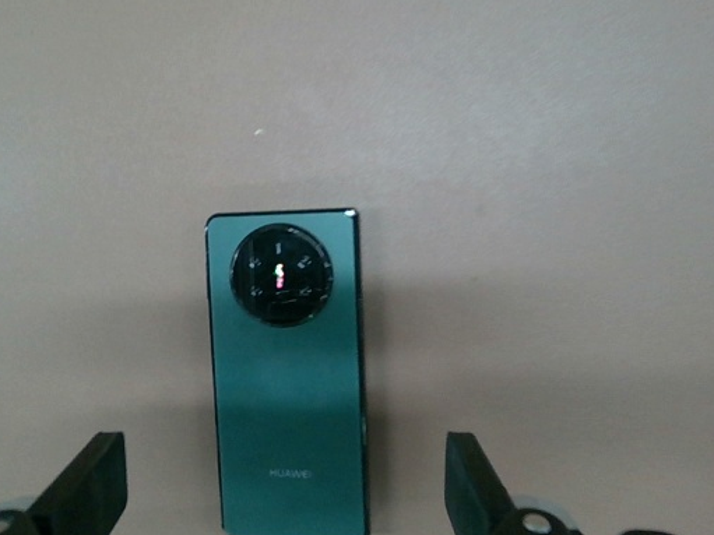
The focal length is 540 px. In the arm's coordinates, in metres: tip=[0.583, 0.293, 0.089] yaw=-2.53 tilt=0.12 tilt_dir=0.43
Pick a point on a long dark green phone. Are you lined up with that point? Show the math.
Long dark green phone: pixel (287, 373)
Where the gripper would land: (318, 364)
Offset right in the image: about -0.014 m
Offset up in the image: about -0.005 m
Image right, in the arm's axes = (cos(yaw), sin(yaw)) = (cos(-2.53), sin(-2.53)) = (-0.819, -0.574)
Image up, in the arm's axes = (-sin(yaw), cos(yaw)) = (0.574, -0.819)
Move = offset right * image right + offset up * image up = -0.014 * (-0.819, -0.574) + (-0.005) * (0.574, -0.819) = (0.009, 0.012) m
New position = tip + move = (0.583, 0.293) + (0.009, 0.012) = (0.592, 0.305) m
Length of the move = sqrt(0.009^2 + 0.012^2) = 0.015 m
Lined up (within 0.02 m)? 0.015 < 0.02, so yes
